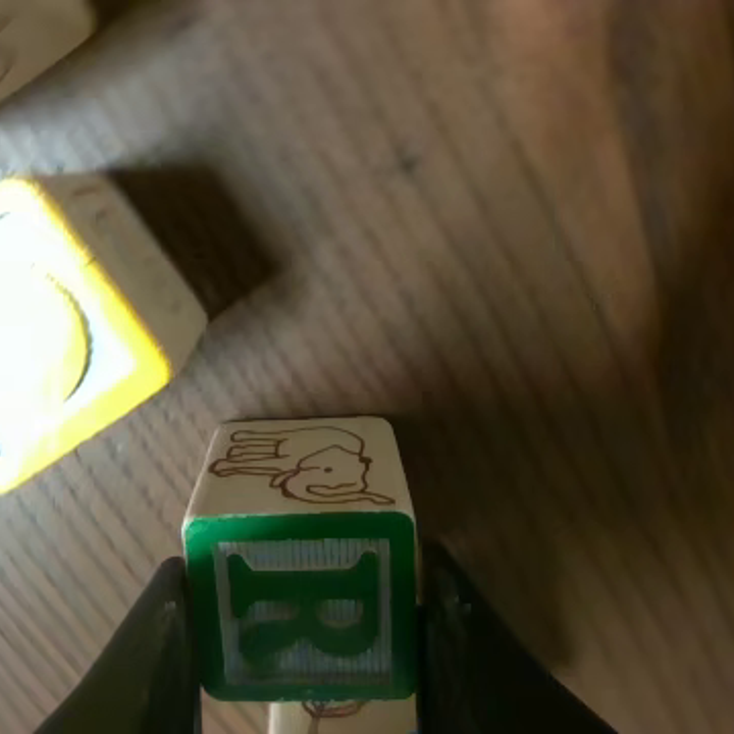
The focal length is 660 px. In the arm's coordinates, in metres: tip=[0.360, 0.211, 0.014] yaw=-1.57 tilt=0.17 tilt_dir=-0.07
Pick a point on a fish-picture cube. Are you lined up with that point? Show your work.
Fish-picture cube: pixel (298, 522)
Spot straight below the gripper: (283, 606)
Offset right in the picture ~ 0.002 m
Offset up in the picture ~ 0.018 m
Picture right, in the arm's axes = (cos(yaw), sin(yaw)) = (cos(-1.57), sin(-1.57)) = (0.001, -1.000)
Picture up, in the arm's axes = (-sin(yaw), cos(yaw)) = (1.000, 0.001)
Move = offset right * picture right + offset up * picture up = 0.002 * (0.001, -1.000) + 0.018 * (1.000, 0.001) = (0.018, -0.002) m
Goal = tip + move = (0.360, 0.211) + (0.018, -0.002) = (0.378, 0.209) m
Distance to move = sqrt(0.018**2 + (-0.002)**2) = 0.018 m
Lined up (within 0.02 m)? 0.018 < 0.02, so yes
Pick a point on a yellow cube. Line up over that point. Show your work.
Yellow cube: pixel (27, 325)
Spot straight below the gripper: (283, 606)
Offset right in the picture ~ -0.030 m
Offset up in the picture ~ 0.042 m
Picture right, in the arm's axes = (cos(yaw), sin(yaw)) = (cos(-1.57), sin(-1.57)) = (0.001, -1.000)
Picture up, in the arm's axes = (-sin(yaw), cos(yaw)) = (1.000, 0.001)
Move = offset right * picture right + offset up * picture up = -0.030 * (0.001, -1.000) + 0.042 * (1.000, 0.001) = (0.042, 0.030) m
Goal = tip + move = (0.360, 0.211) + (0.042, 0.030) = (0.402, 0.241) m
Distance to move = sqrt(0.042**2 + 0.030**2) = 0.052 m
Lined up to begin with (within 0.02 m)? 0.052 >= 0.02, so no
